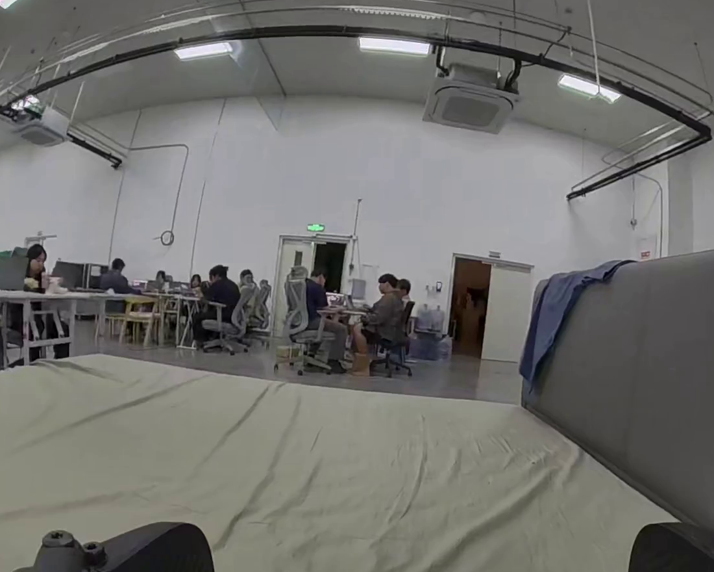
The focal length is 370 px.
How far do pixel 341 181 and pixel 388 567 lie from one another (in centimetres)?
761.6

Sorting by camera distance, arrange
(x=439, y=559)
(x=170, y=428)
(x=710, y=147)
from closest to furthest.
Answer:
(x=439, y=559)
(x=170, y=428)
(x=710, y=147)

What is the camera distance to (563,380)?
94.5 centimetres

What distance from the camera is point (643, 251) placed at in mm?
6398

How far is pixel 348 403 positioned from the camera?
3.797 ft

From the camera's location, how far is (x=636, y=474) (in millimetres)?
531

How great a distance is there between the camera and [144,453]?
0.62 m

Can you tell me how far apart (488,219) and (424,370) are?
377.2cm

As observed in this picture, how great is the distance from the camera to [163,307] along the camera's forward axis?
518.0 centimetres

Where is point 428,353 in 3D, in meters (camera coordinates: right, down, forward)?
(1.222, 1.145, 6.161)

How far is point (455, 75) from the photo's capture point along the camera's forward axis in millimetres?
3611

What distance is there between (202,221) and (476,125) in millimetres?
5914

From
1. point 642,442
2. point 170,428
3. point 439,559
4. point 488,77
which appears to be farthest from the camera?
point 488,77

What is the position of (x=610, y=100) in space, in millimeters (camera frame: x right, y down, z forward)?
(4375, -3650, 5196)

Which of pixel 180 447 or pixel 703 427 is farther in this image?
pixel 180 447

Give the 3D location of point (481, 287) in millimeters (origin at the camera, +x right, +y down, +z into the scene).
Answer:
(2509, -5, 7219)

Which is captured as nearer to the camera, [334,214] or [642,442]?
[642,442]

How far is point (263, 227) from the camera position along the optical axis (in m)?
7.60

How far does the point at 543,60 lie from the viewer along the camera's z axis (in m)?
3.24

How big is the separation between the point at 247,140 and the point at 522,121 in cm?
601.4

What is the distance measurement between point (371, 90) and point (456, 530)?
820.6 centimetres

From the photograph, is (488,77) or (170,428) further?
(488,77)

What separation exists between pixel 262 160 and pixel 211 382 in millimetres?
7313
